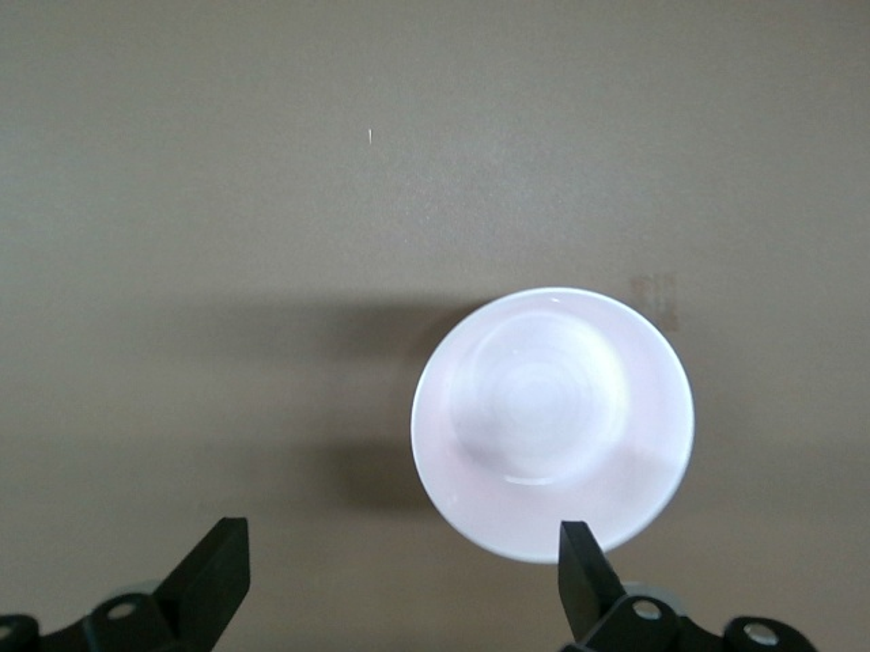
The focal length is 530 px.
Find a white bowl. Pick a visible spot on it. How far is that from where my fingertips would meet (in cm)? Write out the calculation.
Where the fingertips would meet: pixel (406, 530), depth: about 16.4 cm
White bowl: pixel (553, 414), depth: about 26.7 cm
Ahead = object depth - fingertip depth = 26.7 - 16.4 = 10.3 cm
Right of the fingertips: about 6.8 cm
Down from the fingertips: about -2.0 cm
Distance = sqrt(ahead^2 + right^2 + down^2) = sqrt(10.3^2 + 6.8^2 + (-2.0)^2) = 12.5 cm
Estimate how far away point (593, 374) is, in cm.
26.2
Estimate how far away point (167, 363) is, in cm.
26.3
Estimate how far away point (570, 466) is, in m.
0.270
